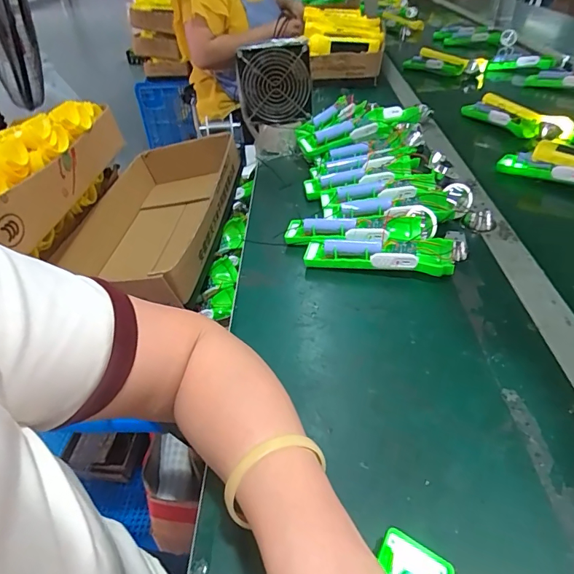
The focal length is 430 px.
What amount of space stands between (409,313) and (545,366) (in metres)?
0.130

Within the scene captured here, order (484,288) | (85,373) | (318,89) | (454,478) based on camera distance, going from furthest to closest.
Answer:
(318,89), (484,288), (454,478), (85,373)

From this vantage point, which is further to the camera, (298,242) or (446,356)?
(298,242)

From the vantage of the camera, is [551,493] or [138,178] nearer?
[551,493]

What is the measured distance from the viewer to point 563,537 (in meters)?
0.273

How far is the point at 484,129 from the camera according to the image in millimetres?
880

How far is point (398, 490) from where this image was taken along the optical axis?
0.304 metres

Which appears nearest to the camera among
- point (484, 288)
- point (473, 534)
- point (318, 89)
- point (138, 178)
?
point (473, 534)

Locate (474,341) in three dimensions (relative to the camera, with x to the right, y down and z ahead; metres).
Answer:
(0.180, 0.053, 0.410)

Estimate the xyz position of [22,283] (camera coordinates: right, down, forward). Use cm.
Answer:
(-13.5, -0.2, 21.9)

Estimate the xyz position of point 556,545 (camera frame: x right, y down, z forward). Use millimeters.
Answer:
(170, 163, 270)

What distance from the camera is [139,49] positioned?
2.085 metres

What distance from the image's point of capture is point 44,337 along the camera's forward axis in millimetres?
216

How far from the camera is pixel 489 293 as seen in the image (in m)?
0.460

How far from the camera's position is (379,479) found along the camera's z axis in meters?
0.310

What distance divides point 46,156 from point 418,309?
0.549 metres

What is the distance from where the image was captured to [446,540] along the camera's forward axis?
27.9 centimetres

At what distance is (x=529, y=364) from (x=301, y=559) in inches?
11.54

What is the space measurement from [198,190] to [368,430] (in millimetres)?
717

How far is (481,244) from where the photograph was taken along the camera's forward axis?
1.794ft

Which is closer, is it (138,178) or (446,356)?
(446,356)

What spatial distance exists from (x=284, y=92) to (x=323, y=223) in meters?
0.334

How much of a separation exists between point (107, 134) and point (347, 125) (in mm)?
441
